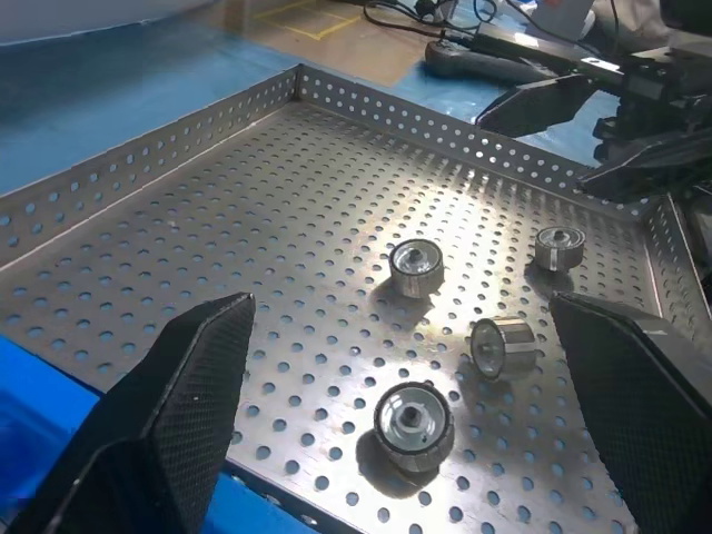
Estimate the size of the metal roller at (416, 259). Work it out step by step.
Actual size ≈ 3.9 cm
Edges: (416, 239), (416, 297)
Size in the image = 297 - 239 = 58 px
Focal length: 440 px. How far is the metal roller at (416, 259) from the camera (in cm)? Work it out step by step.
Distance from the camera = focal length · actual size / size in the image = 440 · 3.9 / 58 = 29.6 cm
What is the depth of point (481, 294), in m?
0.30
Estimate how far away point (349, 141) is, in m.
0.44
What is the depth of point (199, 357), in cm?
7.3
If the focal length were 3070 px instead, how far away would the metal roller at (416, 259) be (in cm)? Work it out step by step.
Distance from the camera = focal length · actual size / size in the image = 3070 · 3.9 / 58 = 206.4 cm
